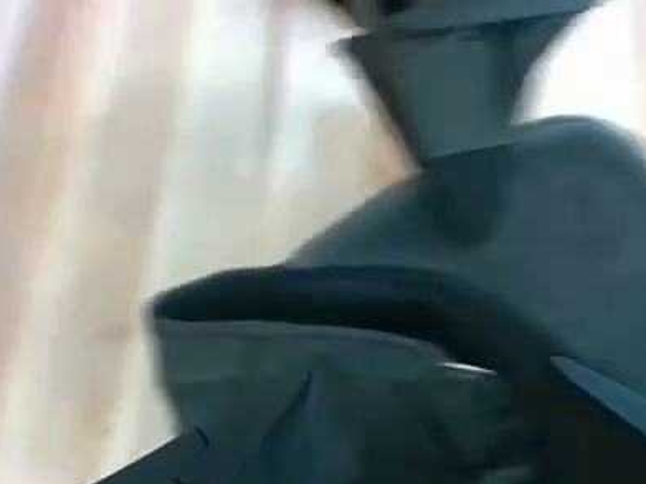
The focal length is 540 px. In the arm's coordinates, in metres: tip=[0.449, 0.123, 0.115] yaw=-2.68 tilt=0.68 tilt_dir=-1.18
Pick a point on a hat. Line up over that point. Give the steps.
Hat: at (392, 397)
Going straight down, the gripper lands at: (412, 417)
Error right in the picture ≈ -0.006 m
Error up in the picture ≈ 0.006 m
Picture right, in the arm's axes = (cos(yaw), sin(yaw)) = (cos(-2.68), sin(-2.68)) = (-0.895, -0.445)
Picture up, in the arm's axes = (-sin(yaw), cos(yaw)) = (0.445, -0.895)
Move = error right × picture right + error up × picture up = -0.006 × (-0.895, -0.445) + 0.006 × (0.445, -0.895) = (0.008, -0.003) m
New position = tip + move = (0.449, 0.123) + (0.008, -0.003) = (0.457, 0.120) m
Distance to move = √(0.008² + (-0.003)²) = 0.009 m
Already lined up (within 0.02 m)? 0.009 < 0.02, so yes
